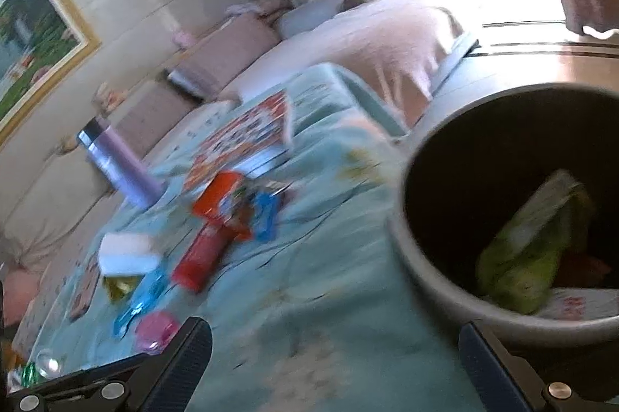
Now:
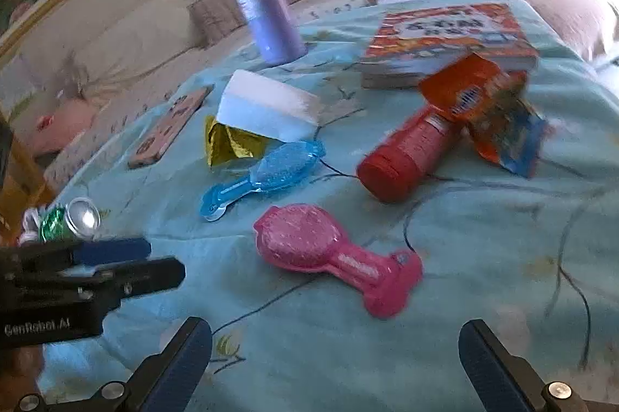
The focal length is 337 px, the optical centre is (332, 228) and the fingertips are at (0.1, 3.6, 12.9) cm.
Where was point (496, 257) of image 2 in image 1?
[244, 303]
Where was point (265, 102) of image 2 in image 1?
[124, 253]
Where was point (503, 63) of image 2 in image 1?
[258, 159]
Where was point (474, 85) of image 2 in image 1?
[225, 193]
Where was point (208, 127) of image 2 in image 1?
[102, 280]
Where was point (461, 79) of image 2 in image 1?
[217, 194]
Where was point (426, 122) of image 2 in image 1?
[203, 233]
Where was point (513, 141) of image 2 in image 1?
[261, 218]
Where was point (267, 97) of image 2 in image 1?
[124, 249]
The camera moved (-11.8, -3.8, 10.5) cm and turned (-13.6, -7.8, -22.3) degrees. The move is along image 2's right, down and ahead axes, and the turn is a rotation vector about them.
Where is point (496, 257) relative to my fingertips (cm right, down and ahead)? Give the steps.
Match in image 1: (244, 303)
Lens distortion: too large to triangulate
Depth: about 15.1 cm
Right of the camera: about 8.0 cm
Down from the camera: about 1.4 cm
From the fingertips = (right, down, depth) - fingertips = (8.0, 1.4, 15.1) - (0.1, 3.6, 12.9) = (7.9, -2.2, 2.2) cm
Between the fingers? no
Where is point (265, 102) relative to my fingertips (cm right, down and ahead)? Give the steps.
Match in image 1: (124, 253)
Lens distortion: too large to triangulate
Depth: about 23.9 cm
Right of the camera: about -5.1 cm
Down from the camera: about -9.6 cm
From the fingertips = (right, down, depth) - fingertips = (-5.1, -9.6, 23.9) - (0.1, 3.6, 12.9) = (-5.2, -13.2, 11.0) cm
Between the fingers? no
